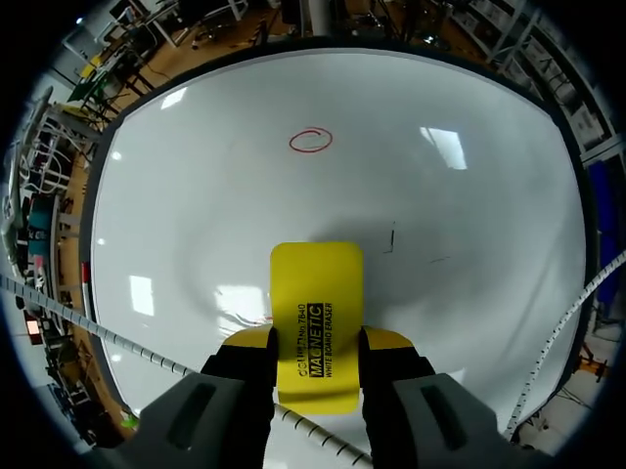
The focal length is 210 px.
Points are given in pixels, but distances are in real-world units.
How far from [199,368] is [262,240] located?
155 millimetres

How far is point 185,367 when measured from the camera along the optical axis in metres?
0.16

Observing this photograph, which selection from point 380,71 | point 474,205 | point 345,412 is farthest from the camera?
point 380,71

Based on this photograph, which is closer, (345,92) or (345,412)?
(345,412)

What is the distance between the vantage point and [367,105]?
16.5cm

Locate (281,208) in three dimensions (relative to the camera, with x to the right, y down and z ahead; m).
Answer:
(-0.029, -0.024, 0.162)

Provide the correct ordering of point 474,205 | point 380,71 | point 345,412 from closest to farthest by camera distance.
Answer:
point 345,412
point 474,205
point 380,71

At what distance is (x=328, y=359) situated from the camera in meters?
0.09

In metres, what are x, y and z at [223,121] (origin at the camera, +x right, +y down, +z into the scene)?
(-0.101, -0.125, 0.178)

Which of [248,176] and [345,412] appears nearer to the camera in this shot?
[345,412]

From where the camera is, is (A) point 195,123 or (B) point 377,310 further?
(A) point 195,123

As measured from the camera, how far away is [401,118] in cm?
16.1

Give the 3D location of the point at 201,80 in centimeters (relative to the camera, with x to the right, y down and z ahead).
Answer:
(-16.7, -22.6, 19.3)

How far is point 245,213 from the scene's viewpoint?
165mm

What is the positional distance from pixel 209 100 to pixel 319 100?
0.14 m

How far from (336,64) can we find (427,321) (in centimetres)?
27.8

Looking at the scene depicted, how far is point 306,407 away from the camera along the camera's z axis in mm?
85

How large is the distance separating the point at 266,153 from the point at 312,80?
102 millimetres

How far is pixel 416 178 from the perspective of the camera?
0.508 feet

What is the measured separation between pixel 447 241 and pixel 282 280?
13.7 centimetres

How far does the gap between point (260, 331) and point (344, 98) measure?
0.21 metres

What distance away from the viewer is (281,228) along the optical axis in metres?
0.16

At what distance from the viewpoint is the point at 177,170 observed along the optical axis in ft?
0.58
